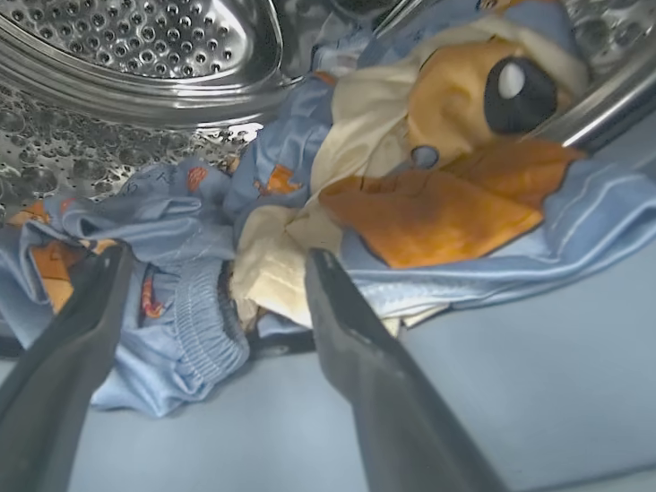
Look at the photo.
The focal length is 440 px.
distance camera to the spot at <437, 287> - 14.5 centimeters
3D distance between the spot at <128, 473> and the spot at <143, 378> - 3.0 centimeters
depth of the spot at <143, 378> - 14.2 centimeters
measured distance the spot at <167, 267> to the spot at <10, 334> - 6.3 centimeters
distance the spot at <267, 35> to the spot at <437, 287> - 30.2 centimeters
camera depth of the spot at <167, 267> - 15.8 centimeters
measured depth of the spot at <267, 35> - 36.2 centimeters
